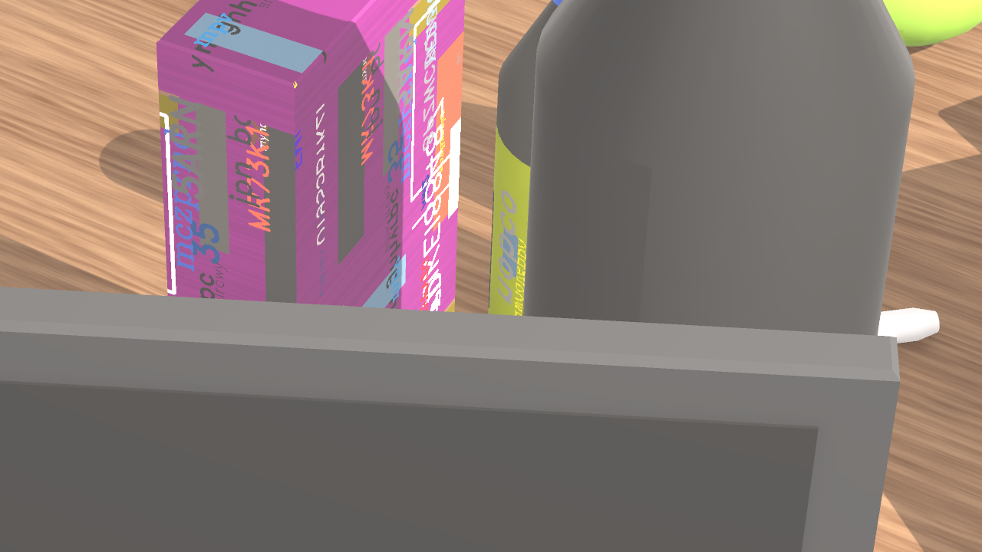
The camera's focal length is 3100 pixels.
What's the camera depth reading for point x=88, y=357? No need to be exact.
Answer: 373 mm
Camera-wise, point x=226, y=502 or point x=163, y=252, which is closer?
Answer: point x=226, y=502
Point x=703, y=548 — depth? No need to be exact.
Answer: 389 mm
